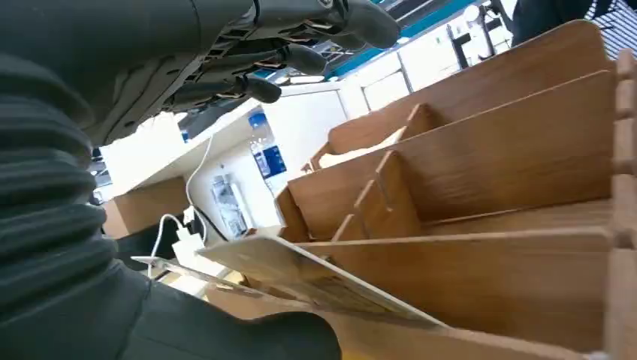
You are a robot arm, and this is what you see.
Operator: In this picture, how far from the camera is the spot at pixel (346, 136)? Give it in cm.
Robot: Approx. 26.2 centimeters
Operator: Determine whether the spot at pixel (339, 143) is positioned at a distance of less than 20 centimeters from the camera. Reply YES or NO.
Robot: NO
